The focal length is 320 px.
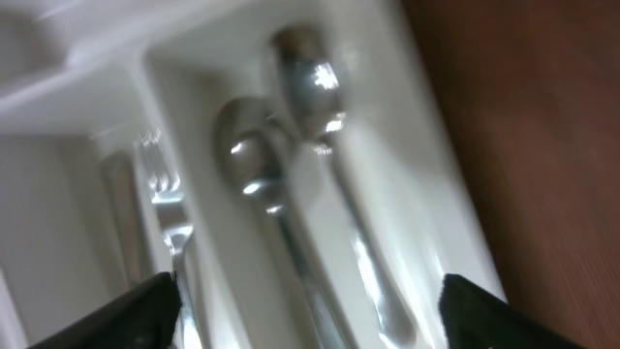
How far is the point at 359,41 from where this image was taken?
14.8 centimetres

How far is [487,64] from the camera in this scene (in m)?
0.191

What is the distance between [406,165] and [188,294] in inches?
5.93

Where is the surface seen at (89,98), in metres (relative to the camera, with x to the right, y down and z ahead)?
(-0.117, -0.040, 0.167)

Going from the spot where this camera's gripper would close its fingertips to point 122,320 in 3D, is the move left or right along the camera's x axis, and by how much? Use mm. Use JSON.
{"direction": "left", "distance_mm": 40}

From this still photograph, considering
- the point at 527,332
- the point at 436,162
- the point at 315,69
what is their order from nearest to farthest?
the point at 527,332 → the point at 436,162 → the point at 315,69

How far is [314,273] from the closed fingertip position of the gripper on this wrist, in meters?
0.102

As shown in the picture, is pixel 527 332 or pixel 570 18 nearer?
pixel 527 332

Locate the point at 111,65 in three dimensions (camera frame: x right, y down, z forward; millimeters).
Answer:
(-97, -53, 154)

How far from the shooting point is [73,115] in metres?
0.176

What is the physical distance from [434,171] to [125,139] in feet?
0.599

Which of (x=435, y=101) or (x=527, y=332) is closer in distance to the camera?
(x=527, y=332)

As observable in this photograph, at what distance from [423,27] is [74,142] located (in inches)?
9.04

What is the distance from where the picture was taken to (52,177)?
0.631 feet

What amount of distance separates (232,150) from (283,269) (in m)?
0.079

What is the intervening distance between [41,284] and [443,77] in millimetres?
259

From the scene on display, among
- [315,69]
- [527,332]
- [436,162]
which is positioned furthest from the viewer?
[315,69]

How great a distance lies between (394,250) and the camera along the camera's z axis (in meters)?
0.188

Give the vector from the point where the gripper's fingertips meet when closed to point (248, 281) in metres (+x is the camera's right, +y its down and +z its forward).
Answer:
(-0.033, 0.025, 0.080)

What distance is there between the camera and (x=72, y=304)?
0.589 feet

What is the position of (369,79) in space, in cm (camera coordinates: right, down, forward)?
(2.9, -4.4, 14.7)

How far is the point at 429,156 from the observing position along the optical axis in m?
0.144

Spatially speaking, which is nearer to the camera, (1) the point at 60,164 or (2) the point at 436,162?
(2) the point at 436,162

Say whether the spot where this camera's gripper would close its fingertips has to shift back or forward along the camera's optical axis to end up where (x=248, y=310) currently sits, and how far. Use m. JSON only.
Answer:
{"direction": "forward", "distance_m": 0.069}

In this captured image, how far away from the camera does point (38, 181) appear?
18.4cm

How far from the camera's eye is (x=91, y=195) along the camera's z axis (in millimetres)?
199

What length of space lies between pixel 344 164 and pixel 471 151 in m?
0.078
